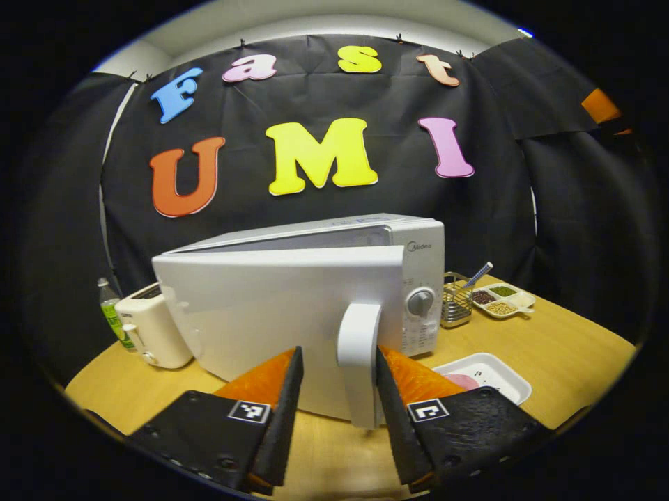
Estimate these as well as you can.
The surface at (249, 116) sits 23.5 inches from the camera.
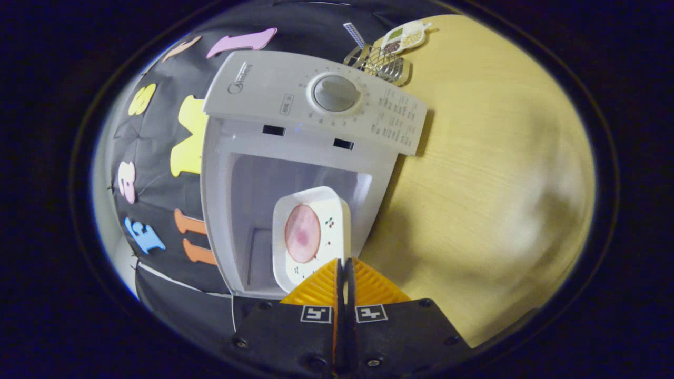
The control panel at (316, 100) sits 4.8 inches from the camera.
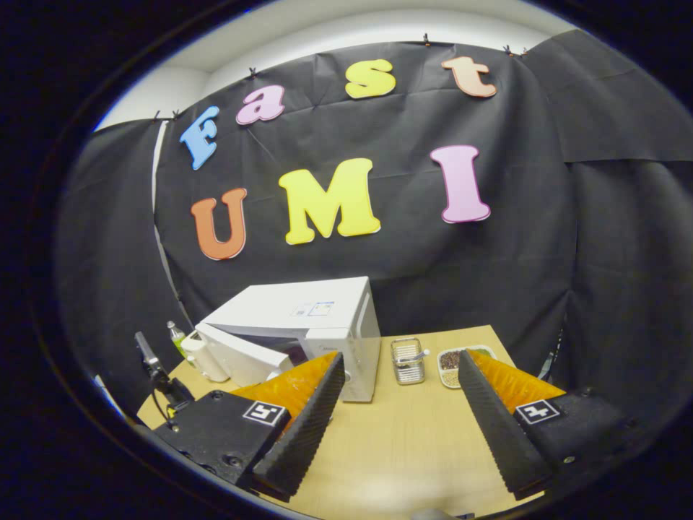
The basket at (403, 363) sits 21.8 inches from the camera.
